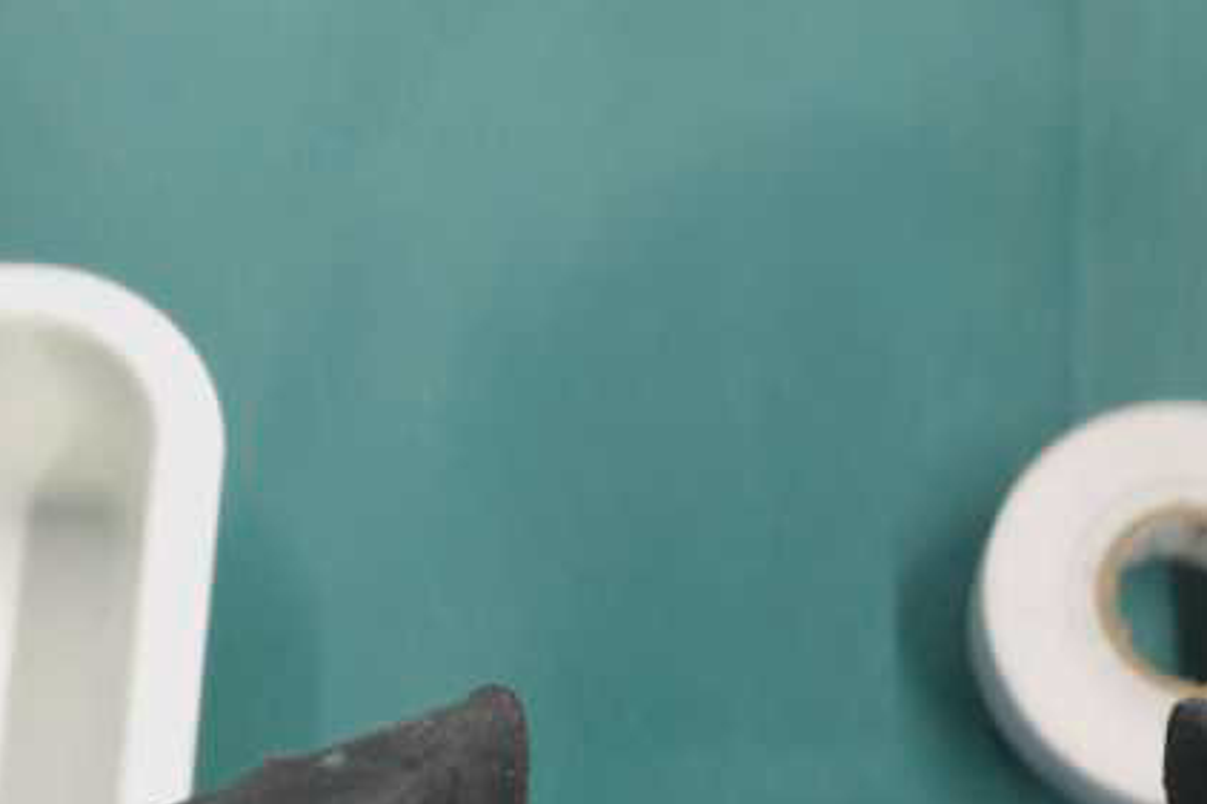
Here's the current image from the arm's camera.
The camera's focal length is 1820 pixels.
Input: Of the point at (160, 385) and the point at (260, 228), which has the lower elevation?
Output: point at (260, 228)
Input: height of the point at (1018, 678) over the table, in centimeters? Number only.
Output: 1.9
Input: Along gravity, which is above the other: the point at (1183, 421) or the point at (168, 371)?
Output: point at (168, 371)
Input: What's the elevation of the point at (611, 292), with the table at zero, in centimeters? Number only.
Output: 0.0
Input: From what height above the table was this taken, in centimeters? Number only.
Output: 31.1
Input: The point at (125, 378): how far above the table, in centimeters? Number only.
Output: 3.8
